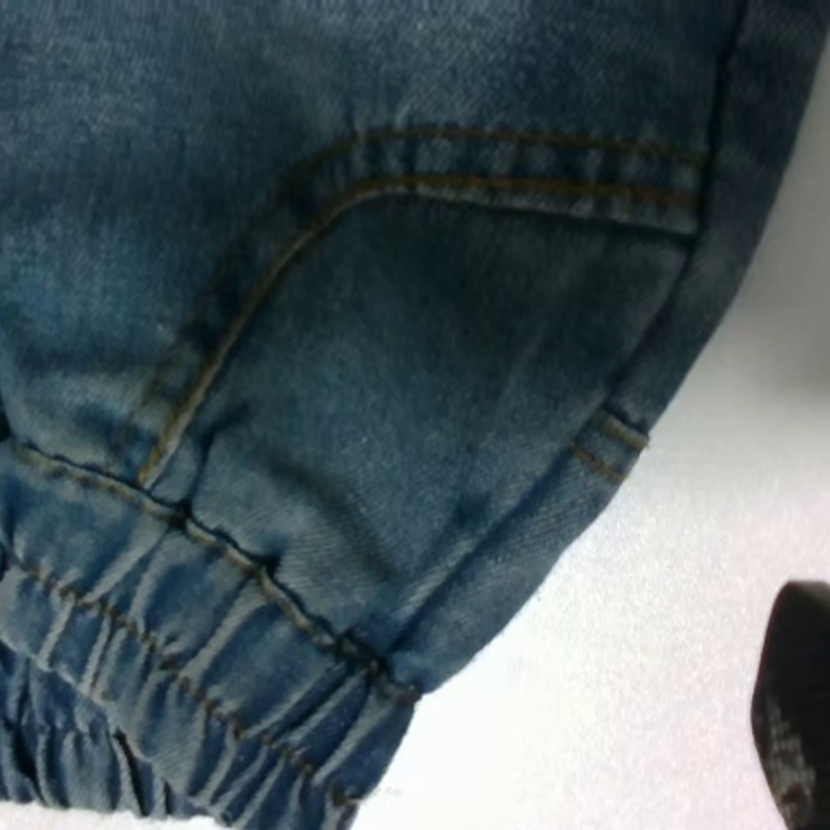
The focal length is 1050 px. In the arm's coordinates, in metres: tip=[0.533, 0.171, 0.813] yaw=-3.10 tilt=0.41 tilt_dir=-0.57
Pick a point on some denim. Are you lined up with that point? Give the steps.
Denim: pixel (199, 353)
Spot straight below the gripper: (429, 534)
Error right in the picture ≈ -0.042 m
Error up in the picture ≈ 0.030 m
Picture right, in the arm's axes = (cos(yaw), sin(yaw)) = (cos(-3.10), sin(-3.10)) = (-0.999, -0.042)
Picture up, in the arm's axes = (-sin(yaw), cos(yaw)) = (0.042, -0.999)
Move = error right * picture right + error up * picture up = -0.042 * (-0.999, -0.042) + 0.030 * (0.042, -0.999) = (0.043, -0.028) m
Goal = tip + move = (0.533, 0.171) + (0.043, -0.028) = (0.576, 0.143) m
Length of the move = sqrt(0.043^2 + (-0.028)^2) = 0.051 m
Lined up (within 0.02 m)? 0.051 >= 0.02, so no
